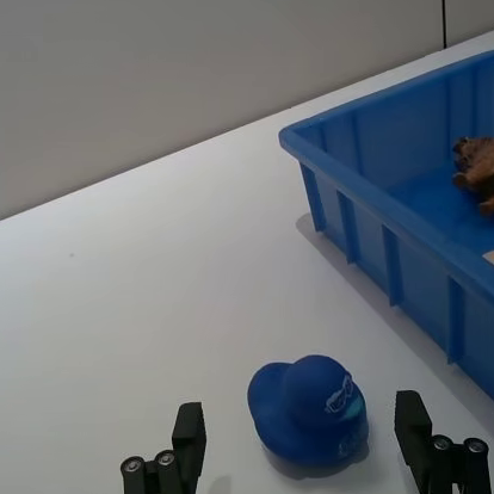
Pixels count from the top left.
distance camera the small blue duck toy
Answer: 16.0 centimetres
What's the actual width across the small blue duck toy?
Answer: 4.1 centimetres
